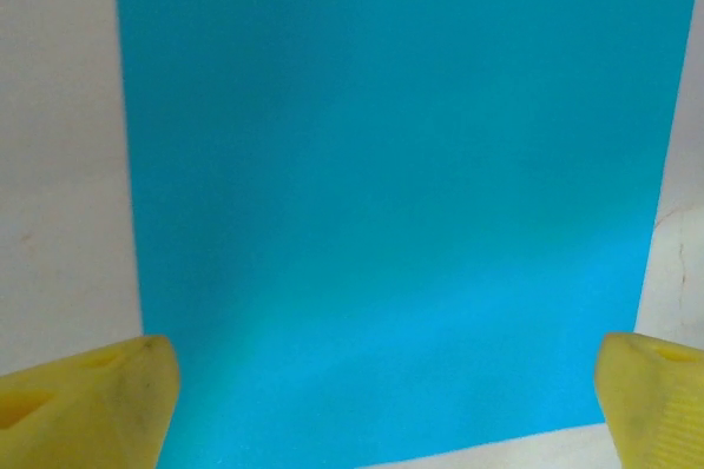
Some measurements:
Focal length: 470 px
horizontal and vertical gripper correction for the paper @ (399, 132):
Right by 0.5 cm; up by 2.0 cm
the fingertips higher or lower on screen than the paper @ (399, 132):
Lower
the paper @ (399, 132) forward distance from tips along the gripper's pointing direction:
7.9 cm
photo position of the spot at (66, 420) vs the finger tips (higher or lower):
Lower
